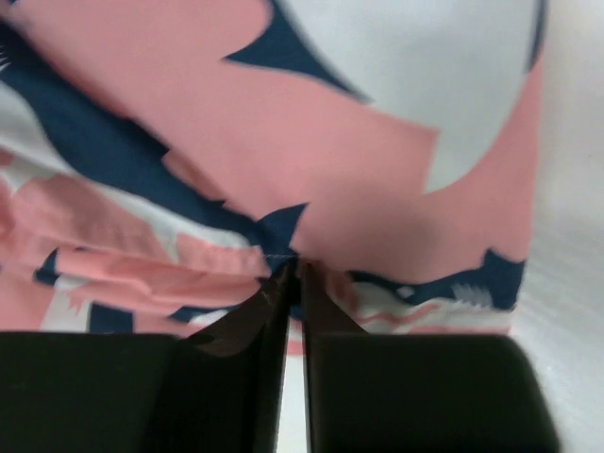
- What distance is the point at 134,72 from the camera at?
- The camera is separated from the point at 134,72 by 12.8 cm.
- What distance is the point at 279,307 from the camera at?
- The camera is separated from the point at 279,307 by 9.8 cm.
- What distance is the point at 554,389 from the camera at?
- The camera is separated from the point at 554,389 by 15.2 cm.
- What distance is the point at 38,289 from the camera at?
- The camera is separated from the point at 38,289 by 16.1 cm.
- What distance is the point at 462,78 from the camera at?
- The camera is separated from the point at 462,78 by 11.5 cm.
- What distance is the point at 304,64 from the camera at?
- The camera is separated from the point at 304,64 by 11.9 cm.
